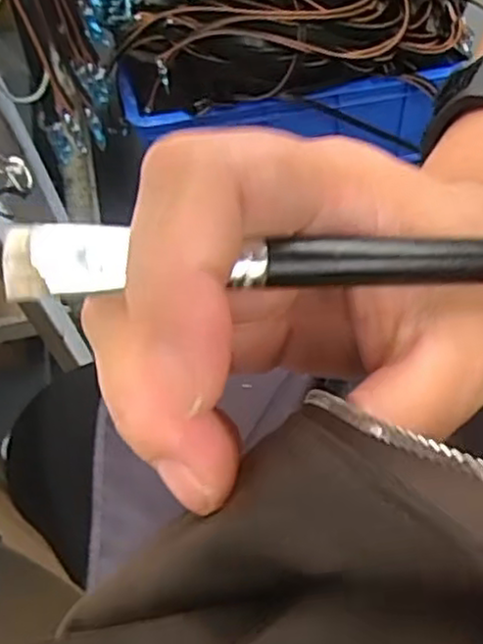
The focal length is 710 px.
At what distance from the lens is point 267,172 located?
4.88 inches

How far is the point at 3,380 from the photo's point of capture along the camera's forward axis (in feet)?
3.67

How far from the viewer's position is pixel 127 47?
1129 mm

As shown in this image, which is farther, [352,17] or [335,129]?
[335,129]

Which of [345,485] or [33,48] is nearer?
[345,485]

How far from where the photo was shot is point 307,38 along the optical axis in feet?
3.23

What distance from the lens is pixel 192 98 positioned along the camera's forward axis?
1120 mm

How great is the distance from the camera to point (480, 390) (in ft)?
0.49

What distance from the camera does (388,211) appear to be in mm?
142

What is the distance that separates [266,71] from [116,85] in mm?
282

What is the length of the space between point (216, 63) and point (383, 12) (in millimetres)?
255

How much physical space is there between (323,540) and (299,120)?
107.9 cm

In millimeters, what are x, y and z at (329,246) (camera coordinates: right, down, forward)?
(18, -15, 136)

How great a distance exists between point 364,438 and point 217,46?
100.1 centimetres

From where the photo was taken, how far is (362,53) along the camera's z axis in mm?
1000

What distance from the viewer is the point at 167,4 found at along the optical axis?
3.611ft

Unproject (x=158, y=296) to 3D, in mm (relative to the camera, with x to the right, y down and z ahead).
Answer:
(-12, -4, 116)

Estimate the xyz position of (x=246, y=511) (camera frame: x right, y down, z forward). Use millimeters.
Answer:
(2, 33, 127)

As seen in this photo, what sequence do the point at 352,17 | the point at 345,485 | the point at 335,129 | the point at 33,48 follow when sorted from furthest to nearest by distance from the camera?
the point at 335,129 > the point at 352,17 > the point at 33,48 > the point at 345,485

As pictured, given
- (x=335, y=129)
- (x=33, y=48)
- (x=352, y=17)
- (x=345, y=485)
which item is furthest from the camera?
(x=335, y=129)

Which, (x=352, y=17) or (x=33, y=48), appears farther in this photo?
(x=352, y=17)

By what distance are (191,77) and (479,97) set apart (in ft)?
3.08

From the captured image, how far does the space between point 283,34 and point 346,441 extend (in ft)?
3.18
